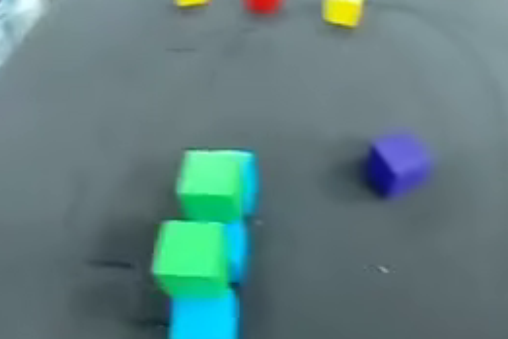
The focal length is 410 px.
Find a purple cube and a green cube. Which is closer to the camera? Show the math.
Purple cube: at (401, 164), depth ≈ 24.6 cm
Green cube: at (189, 258), depth ≈ 19.0 cm
Depths: 19.0 < 24.6
Closer to the camera: green cube
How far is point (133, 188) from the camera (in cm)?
29.1
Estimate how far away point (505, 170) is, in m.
0.274
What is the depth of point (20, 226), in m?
0.283
